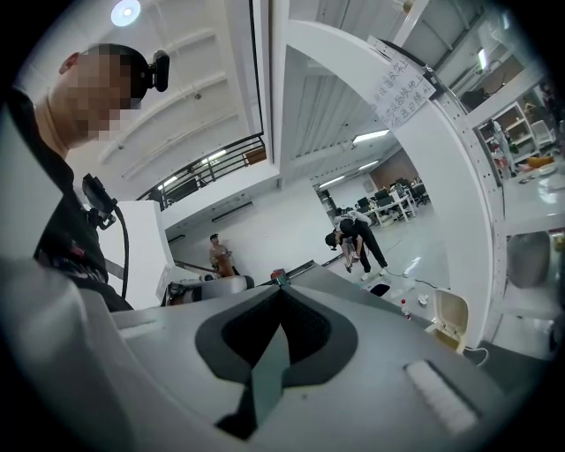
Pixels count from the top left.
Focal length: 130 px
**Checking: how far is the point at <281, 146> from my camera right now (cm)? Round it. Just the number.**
206

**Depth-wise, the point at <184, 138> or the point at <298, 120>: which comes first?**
point at <298, 120>

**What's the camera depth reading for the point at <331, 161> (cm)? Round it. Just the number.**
411

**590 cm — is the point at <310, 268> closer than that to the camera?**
Yes

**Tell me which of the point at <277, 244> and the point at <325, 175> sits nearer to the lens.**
point at <277, 244>

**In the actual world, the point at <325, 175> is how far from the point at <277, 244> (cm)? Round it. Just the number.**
324

